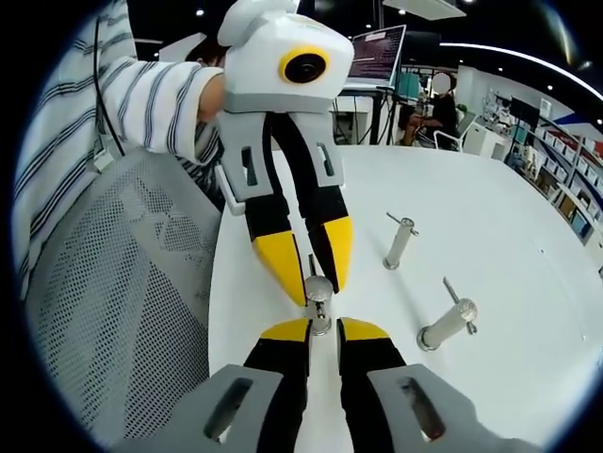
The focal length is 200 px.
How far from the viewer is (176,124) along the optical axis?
13.4cm

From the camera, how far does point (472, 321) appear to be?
0.093 metres

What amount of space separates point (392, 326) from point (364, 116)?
2135mm

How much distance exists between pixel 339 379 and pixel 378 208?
238mm

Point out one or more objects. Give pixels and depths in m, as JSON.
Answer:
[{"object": "pin", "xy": [319, 295], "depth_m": 0.115}]

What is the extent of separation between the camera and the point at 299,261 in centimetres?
10.8

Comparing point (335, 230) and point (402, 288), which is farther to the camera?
point (402, 288)

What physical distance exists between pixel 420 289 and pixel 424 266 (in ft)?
0.111

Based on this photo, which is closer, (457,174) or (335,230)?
(335,230)

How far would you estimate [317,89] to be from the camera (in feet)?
0.326

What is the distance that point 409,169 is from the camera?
40.5cm

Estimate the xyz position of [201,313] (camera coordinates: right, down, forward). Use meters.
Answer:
(-0.134, 0.098, 0.194)

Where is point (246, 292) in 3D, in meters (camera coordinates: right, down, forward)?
(-0.069, 0.062, 0.188)

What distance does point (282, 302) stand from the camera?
181 mm

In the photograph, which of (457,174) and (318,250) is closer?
(318,250)

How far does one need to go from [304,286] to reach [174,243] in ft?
0.606

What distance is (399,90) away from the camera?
1313mm

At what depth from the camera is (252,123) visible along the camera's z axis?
0.355ft
